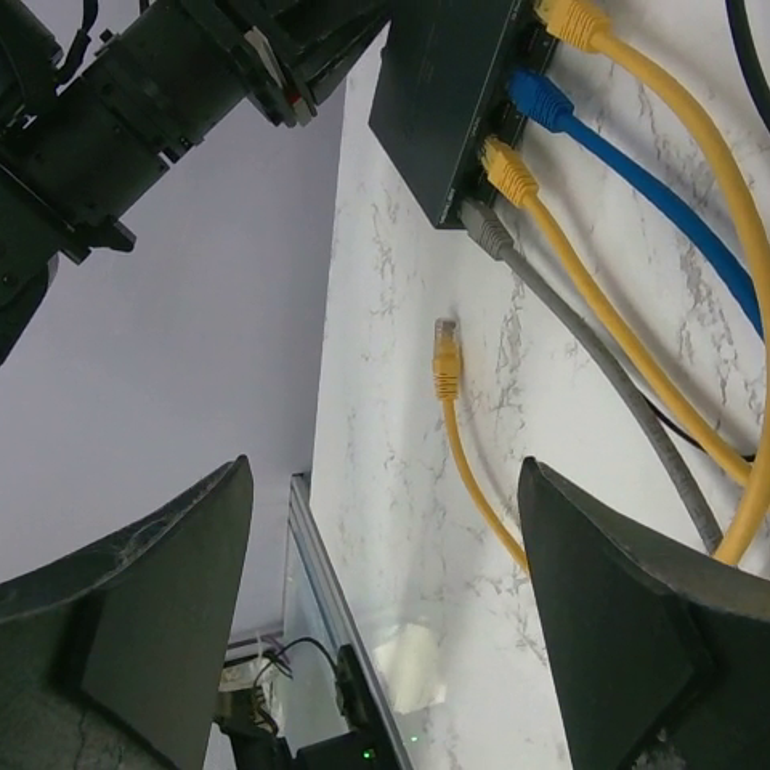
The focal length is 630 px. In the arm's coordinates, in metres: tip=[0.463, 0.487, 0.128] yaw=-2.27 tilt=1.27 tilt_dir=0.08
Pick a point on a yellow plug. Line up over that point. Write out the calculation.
Yellow plug: at (507, 169)
Where the gripper would land: (689, 435)
Offset right in the picture ~ -0.083 m
Offset up in the picture ~ 0.094 m
Picture right, in the arm's axes = (cos(yaw), sin(yaw)) = (cos(-2.27), sin(-2.27)) = (-0.644, -0.765)
Picture up, in the arm's axes = (-sin(yaw), cos(yaw)) = (0.765, -0.644)
Move = offset right * picture right + offset up * picture up = -0.083 * (-0.644, -0.765) + 0.094 * (0.765, -0.644) = (0.125, 0.003) m
Goal = tip + move = (0.463, 0.487) + (0.125, 0.003) = (0.588, 0.490) m
Distance to move = sqrt(0.125**2 + 0.003**2) = 0.125 m
Lined up to begin with (within 0.02 m)? 0.125 >= 0.02, so no
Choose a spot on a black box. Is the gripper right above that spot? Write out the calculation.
Black box: at (453, 52)
Where the gripper would land: (689, 435)
Offset right in the picture ~ -0.107 m
Offset up in the picture ~ 0.145 m
Picture right, in the arm's axes = (cos(yaw), sin(yaw)) = (cos(-2.27), sin(-2.27)) = (-0.644, -0.765)
Picture up, in the arm's axes = (-sin(yaw), cos(yaw)) = (0.765, -0.644)
Move = offset right * picture right + offset up * picture up = -0.107 * (-0.644, -0.765) + 0.145 * (0.765, -0.644) = (0.180, -0.012) m
Goal = tip + move = (0.463, 0.487) + (0.180, -0.012) = (0.643, 0.475) m
Distance to move = sqrt(0.180**2 + (-0.012)**2) = 0.180 m
Lined up (within 0.02 m)? 0.180 >= 0.02, so no
